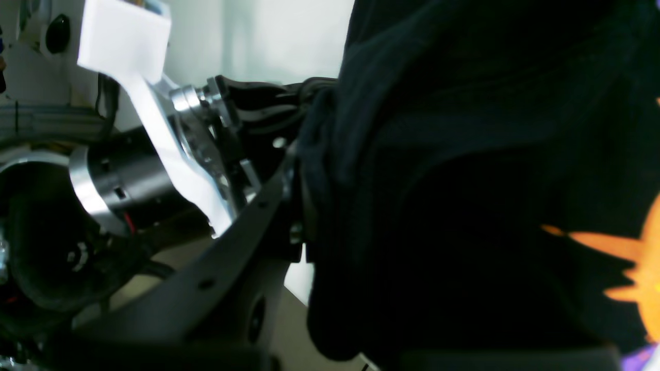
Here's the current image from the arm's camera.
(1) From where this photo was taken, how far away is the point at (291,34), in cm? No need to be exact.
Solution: It's about 22cm away.
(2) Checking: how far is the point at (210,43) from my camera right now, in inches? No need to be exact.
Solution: I'd estimate 11in.
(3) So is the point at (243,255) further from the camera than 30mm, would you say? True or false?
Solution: True
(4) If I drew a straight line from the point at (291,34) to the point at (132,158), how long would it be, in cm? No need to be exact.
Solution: I'd say 15cm.
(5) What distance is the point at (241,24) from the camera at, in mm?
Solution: Depth: 250mm.
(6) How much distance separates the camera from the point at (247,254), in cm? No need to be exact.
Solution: 7cm from the camera.
